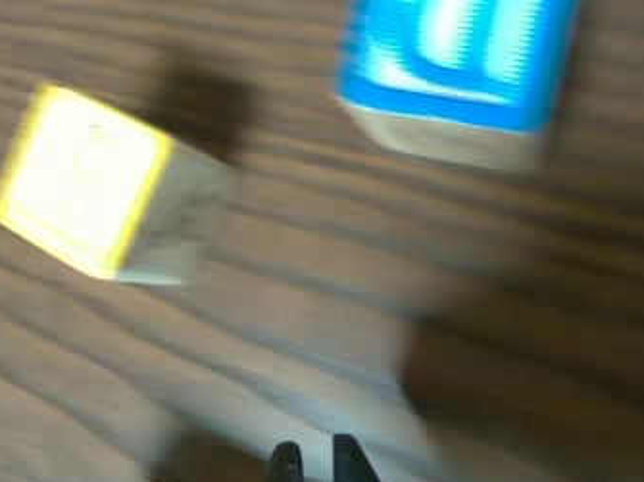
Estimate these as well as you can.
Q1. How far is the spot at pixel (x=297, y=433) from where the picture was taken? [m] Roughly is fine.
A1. 0.13 metres.

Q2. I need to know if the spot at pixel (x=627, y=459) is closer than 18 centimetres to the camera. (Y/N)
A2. Y.

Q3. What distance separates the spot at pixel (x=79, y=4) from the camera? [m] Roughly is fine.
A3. 0.16 metres.

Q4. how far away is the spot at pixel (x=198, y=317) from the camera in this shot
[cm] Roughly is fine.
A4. 14 centimetres.

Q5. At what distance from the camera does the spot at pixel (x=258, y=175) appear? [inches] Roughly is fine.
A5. 6 inches.

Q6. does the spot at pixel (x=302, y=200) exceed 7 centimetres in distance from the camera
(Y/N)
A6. Y.

